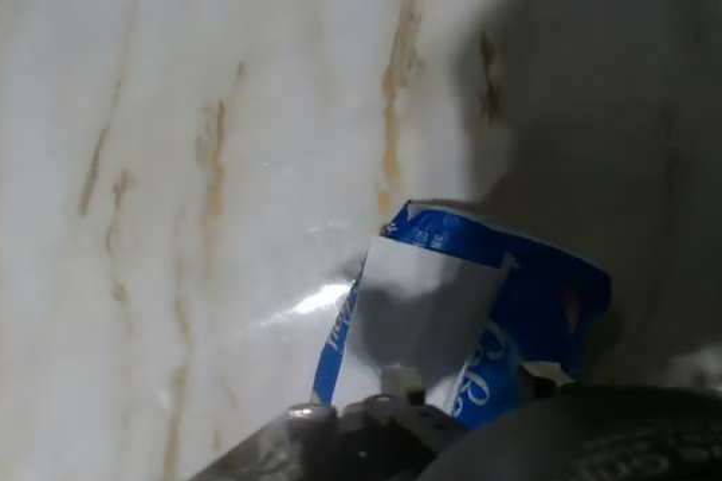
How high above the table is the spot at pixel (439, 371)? 4.4 cm.
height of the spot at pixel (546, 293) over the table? 4.3 cm.
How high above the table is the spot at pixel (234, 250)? 0.0 cm.
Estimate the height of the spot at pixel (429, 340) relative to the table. 4.3 cm.
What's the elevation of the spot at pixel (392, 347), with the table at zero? 3.9 cm.
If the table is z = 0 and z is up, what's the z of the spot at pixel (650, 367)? 0.0 cm.
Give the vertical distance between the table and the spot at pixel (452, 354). 4.4 cm.
